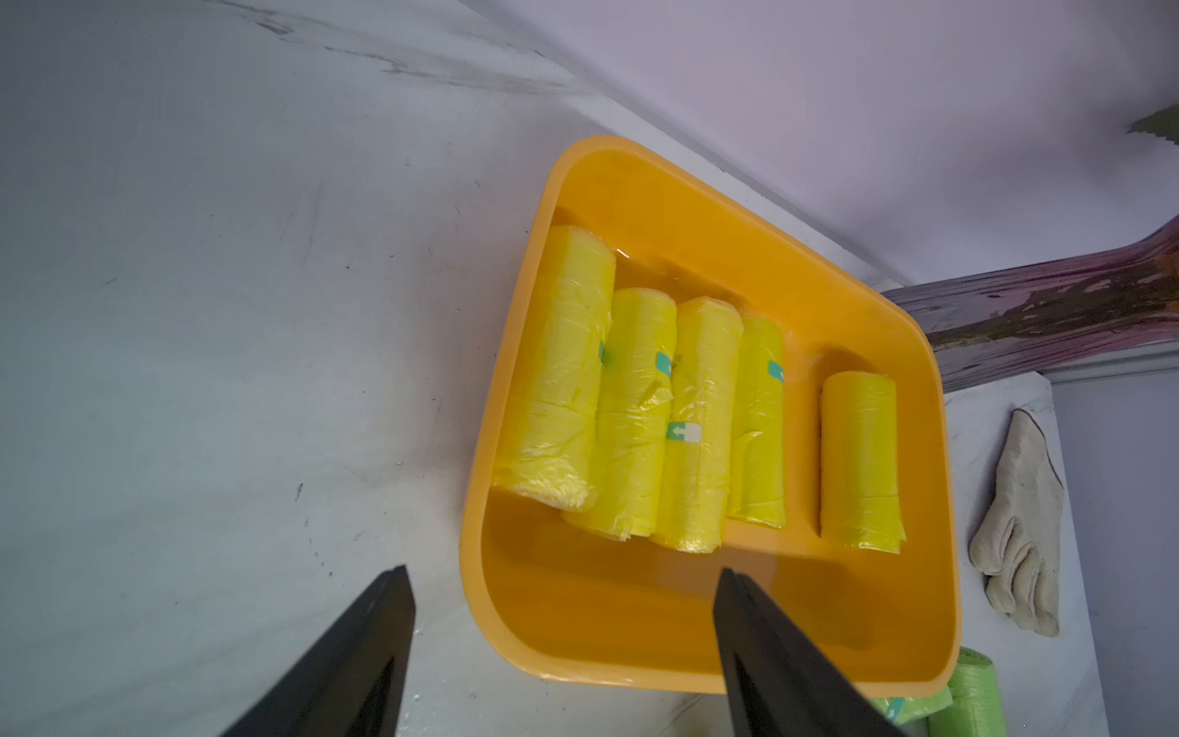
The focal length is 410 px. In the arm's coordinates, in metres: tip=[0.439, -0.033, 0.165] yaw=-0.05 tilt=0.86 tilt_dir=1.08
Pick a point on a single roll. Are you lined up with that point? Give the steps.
Single roll: at (857, 458)
Going straight down, the gripper lands at: (463, 540)
Error right in the picture ≈ 0.284 m
Error up in the picture ≈ 0.045 m
Picture right, in the arm's axes = (cos(yaw), sin(yaw)) = (cos(-0.05), sin(-0.05)) = (0.999, -0.050)
Picture up, in the arm's axes = (-sin(yaw), cos(yaw)) = (0.050, 0.999)
Move = error right · picture right + error up · picture up = 0.284 · (0.999, -0.050) + 0.045 · (0.050, 0.999) = (0.286, 0.031) m
New position = tip + move = (0.439, -0.033) + (0.286, 0.031) = (0.725, -0.002) m
Distance to move = √(0.286² + 0.031²) = 0.288 m
Lined up (within 0.02 m)? 0.288 ≥ 0.02, so no
